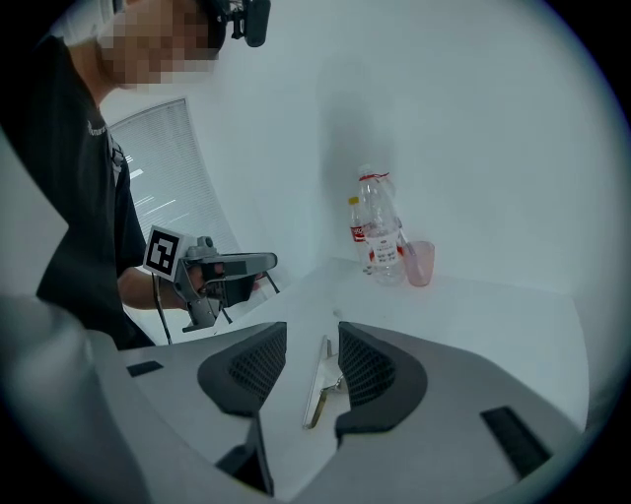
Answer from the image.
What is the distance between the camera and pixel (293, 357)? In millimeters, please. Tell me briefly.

Seen from the camera, pixel (293, 357) lies at a depth of 276 mm.

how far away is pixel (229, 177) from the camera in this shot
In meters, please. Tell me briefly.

The camera is separated from pixel (229, 177) by 1.027 m.

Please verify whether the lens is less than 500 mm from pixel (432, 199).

Yes.

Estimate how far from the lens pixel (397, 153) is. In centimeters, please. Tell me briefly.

Seen from the camera, pixel (397, 153) lies at a depth of 27.1 cm.

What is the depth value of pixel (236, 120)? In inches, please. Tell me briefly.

The depth of pixel (236, 120) is 28.4 in.

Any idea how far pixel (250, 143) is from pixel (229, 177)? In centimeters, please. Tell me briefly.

As the crow flies, pixel (250, 143) to pixel (229, 177) is 44.8 cm.

